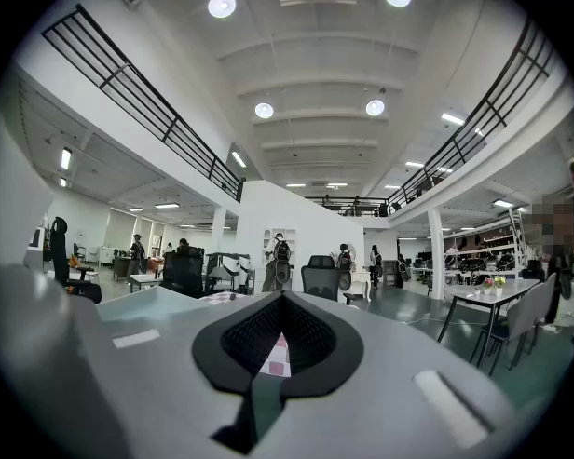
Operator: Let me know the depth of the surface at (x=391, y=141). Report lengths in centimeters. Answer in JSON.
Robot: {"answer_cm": 461.4}
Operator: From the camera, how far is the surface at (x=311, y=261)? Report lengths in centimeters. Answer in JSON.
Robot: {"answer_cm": 186.6}
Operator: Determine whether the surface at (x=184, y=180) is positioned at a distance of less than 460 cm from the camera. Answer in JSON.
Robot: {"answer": true}
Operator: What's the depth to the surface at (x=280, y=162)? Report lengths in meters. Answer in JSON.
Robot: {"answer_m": 7.503}
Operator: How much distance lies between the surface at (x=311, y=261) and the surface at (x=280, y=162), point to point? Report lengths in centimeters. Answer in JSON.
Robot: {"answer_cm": 706.9}
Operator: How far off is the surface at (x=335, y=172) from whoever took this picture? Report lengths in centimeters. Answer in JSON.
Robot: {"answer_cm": 786.2}
